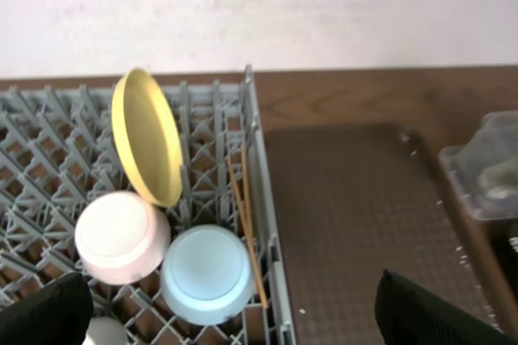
What's the camera's distance to the light blue bowl, in millimeters? A rough figure will do. Answer in JSON.
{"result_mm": 349}
What's the minimum gripper opening that fits around the light blue bowl, in millimeters? A rough figure will do. Answer in JSON.
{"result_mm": 102}
i need the depth for the cup near (122, 227)
Give it in millimeters. A rough figure will do. Answer in JSON.
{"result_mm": 382}
